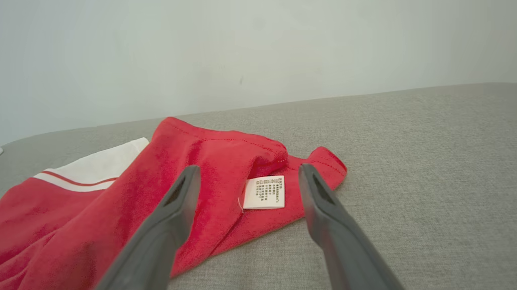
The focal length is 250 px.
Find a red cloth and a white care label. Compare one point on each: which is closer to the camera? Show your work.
Red cloth: at (6, 256), depth ≈ 17.4 cm
White care label: at (265, 187), depth ≈ 19.7 cm
Depths: 17.4 < 19.7
Answer: red cloth
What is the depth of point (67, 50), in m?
0.588
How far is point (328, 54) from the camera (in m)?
0.528
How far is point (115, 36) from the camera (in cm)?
55.8
